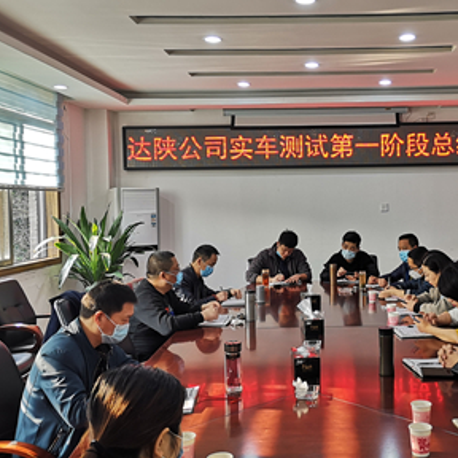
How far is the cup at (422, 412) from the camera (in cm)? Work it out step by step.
Opposite edges: (420, 399), (420, 422)
Real size ~ 8.7 cm
Size in the image = 422 - 399 = 23 px
Focal length ~ 630 px
Distance = focal length * real size / size in the image = 630 * 8.7 / 23 = 238.3 cm
